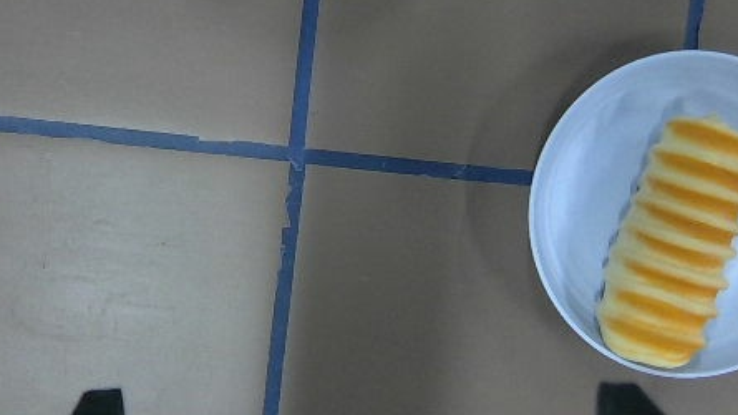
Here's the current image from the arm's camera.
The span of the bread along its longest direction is 6.0 in.
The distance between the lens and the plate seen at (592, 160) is 19.2 in.
